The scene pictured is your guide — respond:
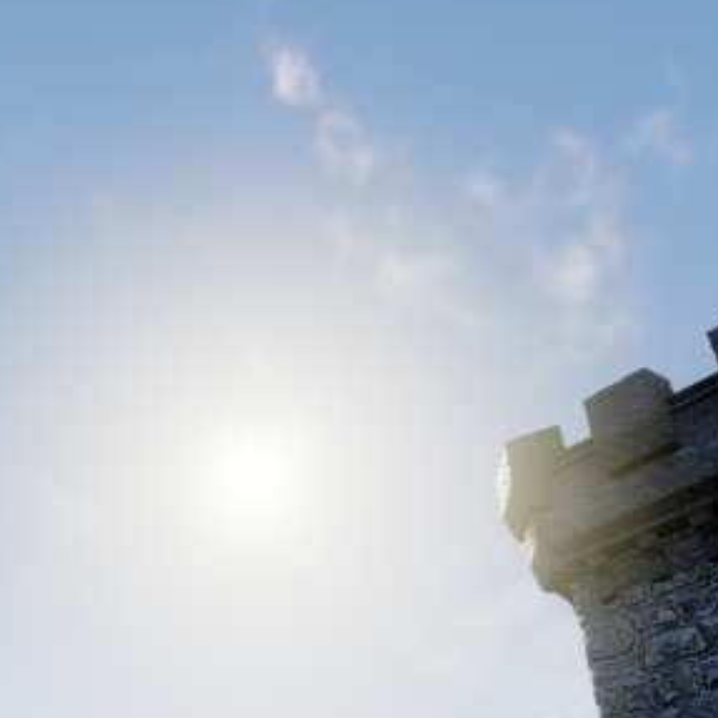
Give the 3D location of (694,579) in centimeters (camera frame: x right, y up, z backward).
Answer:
(571, -398, -1451)

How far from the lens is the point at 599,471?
1661 centimetres

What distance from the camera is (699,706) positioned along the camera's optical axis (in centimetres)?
1318

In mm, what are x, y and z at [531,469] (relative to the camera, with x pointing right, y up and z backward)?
(3532, -2511, -17531)

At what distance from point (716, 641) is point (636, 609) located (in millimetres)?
1529

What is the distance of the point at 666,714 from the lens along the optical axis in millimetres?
13437

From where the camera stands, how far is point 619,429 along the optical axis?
1621 cm

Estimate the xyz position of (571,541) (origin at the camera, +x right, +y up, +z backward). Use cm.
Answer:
(404, -373, -1608)

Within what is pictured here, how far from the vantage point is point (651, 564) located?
1508cm

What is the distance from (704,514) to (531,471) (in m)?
3.65

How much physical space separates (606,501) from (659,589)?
193cm

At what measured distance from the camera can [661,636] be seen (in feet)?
46.8

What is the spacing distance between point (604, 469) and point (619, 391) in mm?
1565

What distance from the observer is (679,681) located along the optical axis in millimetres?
13623

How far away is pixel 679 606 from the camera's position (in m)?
14.4

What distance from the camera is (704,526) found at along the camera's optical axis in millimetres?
14642
